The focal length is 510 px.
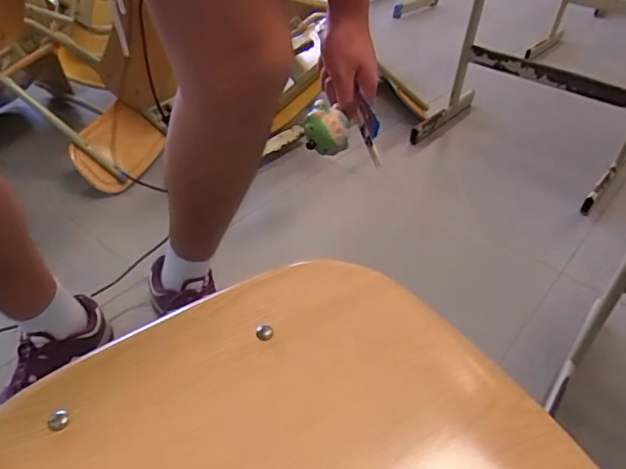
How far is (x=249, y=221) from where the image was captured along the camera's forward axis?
137.9 cm

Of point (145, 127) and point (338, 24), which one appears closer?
point (338, 24)

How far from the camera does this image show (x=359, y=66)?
0.592 metres

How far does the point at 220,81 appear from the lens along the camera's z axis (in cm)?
51.8

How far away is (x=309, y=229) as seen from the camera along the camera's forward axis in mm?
1398

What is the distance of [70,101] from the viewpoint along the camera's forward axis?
1.609 meters

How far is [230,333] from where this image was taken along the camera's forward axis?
1.278 feet

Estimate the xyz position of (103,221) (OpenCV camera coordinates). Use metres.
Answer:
(-0.494, -0.030, 1.176)

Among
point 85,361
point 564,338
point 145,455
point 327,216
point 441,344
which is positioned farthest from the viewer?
point 327,216

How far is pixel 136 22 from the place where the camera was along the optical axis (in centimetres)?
131.5

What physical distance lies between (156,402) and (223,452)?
0.061 meters

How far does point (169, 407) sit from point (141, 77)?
3.932ft

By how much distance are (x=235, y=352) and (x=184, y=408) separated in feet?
0.179

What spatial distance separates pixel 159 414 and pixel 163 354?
0.164ft

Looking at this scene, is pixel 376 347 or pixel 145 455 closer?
pixel 145 455

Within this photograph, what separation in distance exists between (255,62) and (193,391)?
32.3 cm

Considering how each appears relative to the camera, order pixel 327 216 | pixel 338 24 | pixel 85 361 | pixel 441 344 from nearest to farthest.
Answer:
pixel 85 361 < pixel 441 344 < pixel 338 24 < pixel 327 216

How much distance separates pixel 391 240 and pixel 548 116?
1.984 feet

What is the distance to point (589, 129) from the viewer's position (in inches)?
55.79

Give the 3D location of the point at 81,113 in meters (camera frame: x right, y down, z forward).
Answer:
(-0.749, -0.392, 1.613)

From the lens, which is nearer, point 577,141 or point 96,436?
point 96,436

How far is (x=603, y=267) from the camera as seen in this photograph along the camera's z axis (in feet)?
3.680

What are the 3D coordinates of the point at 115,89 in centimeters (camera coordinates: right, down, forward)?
(-55.4, -40.8, 140.5)
